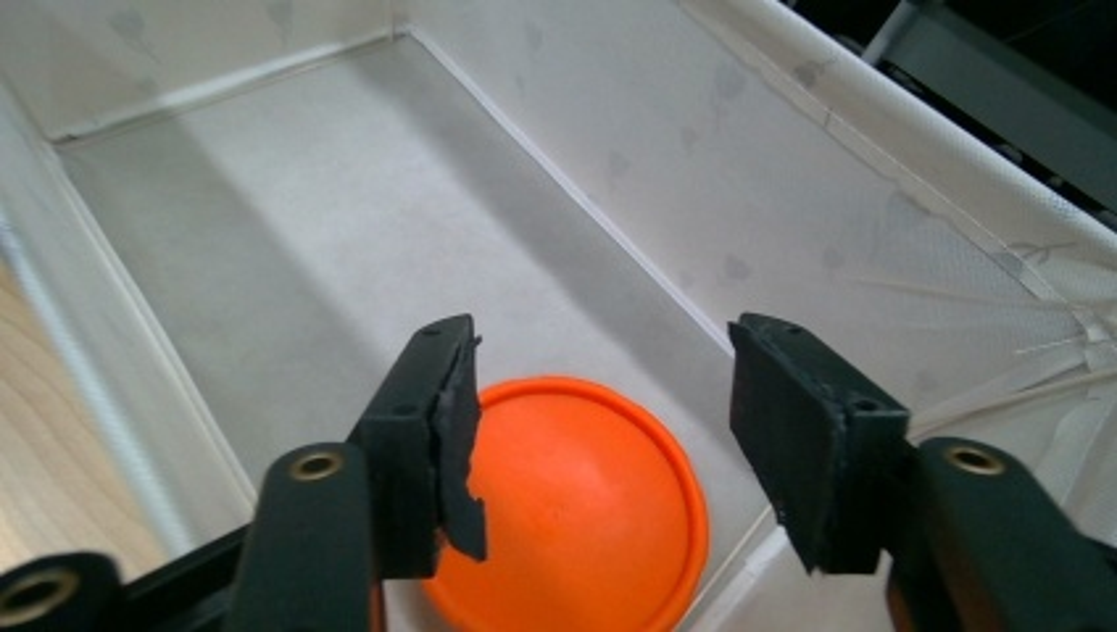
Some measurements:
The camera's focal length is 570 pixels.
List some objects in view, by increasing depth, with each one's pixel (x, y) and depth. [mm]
orange plastic lid: [599, 520]; 277 mm
white fabric storage box: [230, 222]; 349 mm

